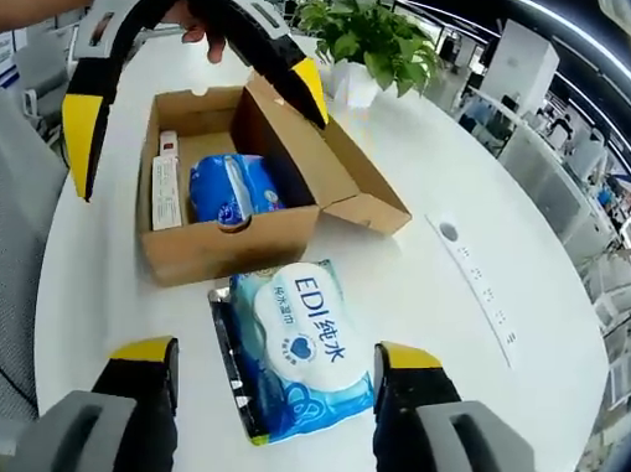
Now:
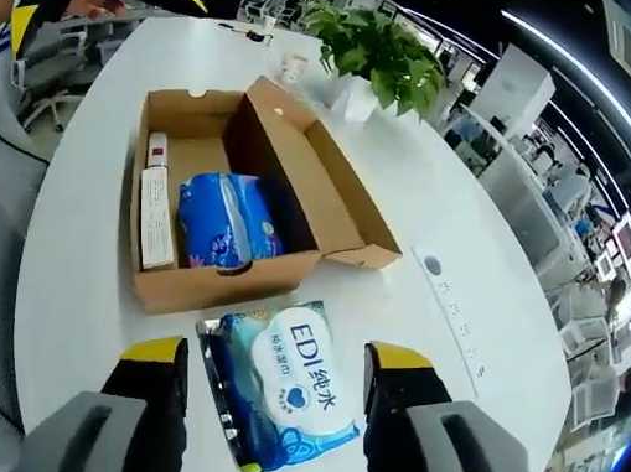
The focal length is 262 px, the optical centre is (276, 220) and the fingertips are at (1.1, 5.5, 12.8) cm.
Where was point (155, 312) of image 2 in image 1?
[168, 283]
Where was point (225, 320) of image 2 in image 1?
[231, 280]
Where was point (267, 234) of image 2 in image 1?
[270, 201]
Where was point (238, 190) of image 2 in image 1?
[242, 166]
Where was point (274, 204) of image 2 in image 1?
[277, 176]
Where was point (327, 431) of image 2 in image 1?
[338, 387]
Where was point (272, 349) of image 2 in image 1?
[275, 301]
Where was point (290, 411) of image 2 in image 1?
[294, 362]
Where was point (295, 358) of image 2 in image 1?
[299, 309]
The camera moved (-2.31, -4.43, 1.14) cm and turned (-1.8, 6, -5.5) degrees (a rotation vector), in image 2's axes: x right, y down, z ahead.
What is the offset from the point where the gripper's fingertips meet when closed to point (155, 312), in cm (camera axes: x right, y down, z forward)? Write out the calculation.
Match in image 1: (168, 283)
Lens distortion: too large to triangulate
Depth by eye ≈ 22.1 cm
Right of the camera ≈ -11.6 cm
Down from the camera ≈ 8.8 cm
From the fingertips = (right, down, depth) - fingertips = (-11.6, 8.8, 22.1) - (1.1, 5.5, 12.8) = (-12.7, 3.3, 9.3) cm
Between the fingers? no
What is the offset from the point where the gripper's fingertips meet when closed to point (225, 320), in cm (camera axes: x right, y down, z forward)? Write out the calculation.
Match in image 1: (231, 280)
Lens distortion: too large to triangulate
Depth by eye ≈ 20.5 cm
Right of the camera ≈ -4.3 cm
Down from the camera ≈ 8.3 cm
From the fingertips = (right, down, depth) - fingertips = (-4.3, 8.3, 20.5) - (1.1, 5.5, 12.8) = (-5.4, 2.8, 7.7) cm
Between the fingers? no
